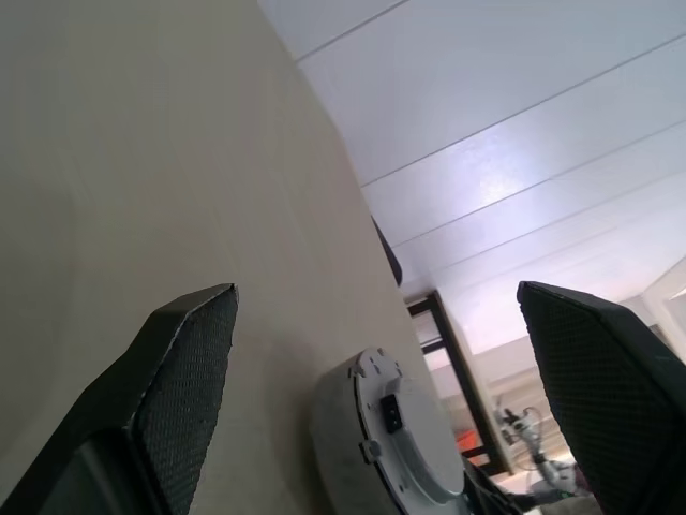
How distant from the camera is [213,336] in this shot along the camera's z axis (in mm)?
87

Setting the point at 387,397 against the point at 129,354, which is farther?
the point at 387,397

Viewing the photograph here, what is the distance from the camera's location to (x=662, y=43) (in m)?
0.84

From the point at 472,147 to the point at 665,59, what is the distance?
1.358 ft

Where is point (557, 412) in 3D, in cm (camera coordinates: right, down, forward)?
(4.4, 3.1, 8.6)

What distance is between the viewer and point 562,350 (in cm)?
8.4

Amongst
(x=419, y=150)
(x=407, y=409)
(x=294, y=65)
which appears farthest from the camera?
(x=419, y=150)

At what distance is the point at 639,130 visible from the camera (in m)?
0.97

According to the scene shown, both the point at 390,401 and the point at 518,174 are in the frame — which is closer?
the point at 390,401

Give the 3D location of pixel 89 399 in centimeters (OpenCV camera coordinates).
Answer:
(-3.7, 2.0, 6.0)

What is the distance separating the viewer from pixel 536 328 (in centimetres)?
9.6

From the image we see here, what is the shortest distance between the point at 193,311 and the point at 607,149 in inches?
45.87

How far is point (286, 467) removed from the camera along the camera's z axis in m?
0.18

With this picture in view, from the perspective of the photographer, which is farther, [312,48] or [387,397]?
[312,48]

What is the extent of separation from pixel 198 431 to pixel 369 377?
143 mm

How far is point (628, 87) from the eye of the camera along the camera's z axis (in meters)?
0.88

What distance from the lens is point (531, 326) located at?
99 millimetres

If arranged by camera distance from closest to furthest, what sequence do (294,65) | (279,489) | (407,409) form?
(279,489) < (407,409) < (294,65)

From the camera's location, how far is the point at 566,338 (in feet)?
0.27

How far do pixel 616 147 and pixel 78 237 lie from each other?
117.1cm

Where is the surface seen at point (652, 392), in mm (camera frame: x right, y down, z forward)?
(45, 19, 61)

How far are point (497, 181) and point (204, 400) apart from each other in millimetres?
1037

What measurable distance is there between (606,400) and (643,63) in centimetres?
105.5
